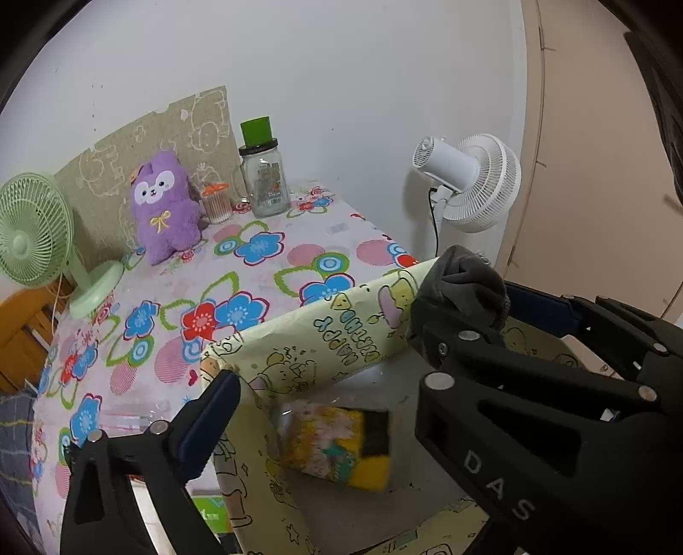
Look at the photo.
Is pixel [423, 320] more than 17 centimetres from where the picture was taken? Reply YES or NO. NO.
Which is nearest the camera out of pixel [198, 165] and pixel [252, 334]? Pixel [252, 334].
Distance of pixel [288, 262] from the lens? 35.2 centimetres.
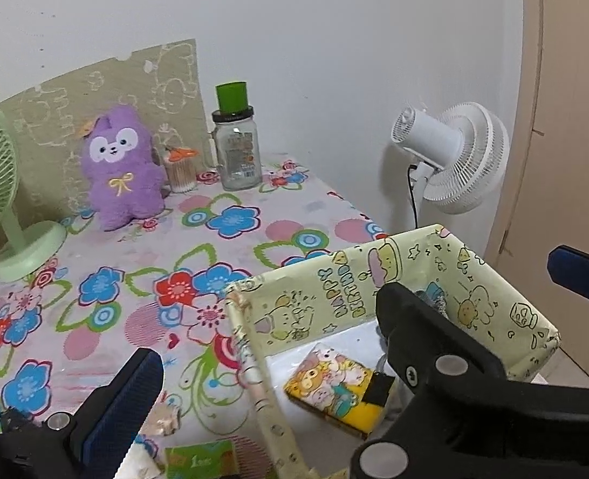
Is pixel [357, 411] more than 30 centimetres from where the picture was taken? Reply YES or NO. NO.
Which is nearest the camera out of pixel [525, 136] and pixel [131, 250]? Pixel [131, 250].
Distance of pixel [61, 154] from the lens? 52.3 centimetres.
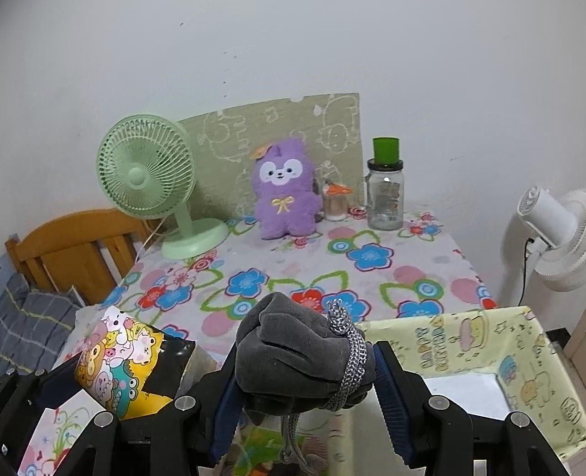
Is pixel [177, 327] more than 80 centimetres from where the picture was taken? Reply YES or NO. NO.
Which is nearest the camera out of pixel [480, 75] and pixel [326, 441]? Pixel [326, 441].
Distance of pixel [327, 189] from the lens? 62.1 centimetres.
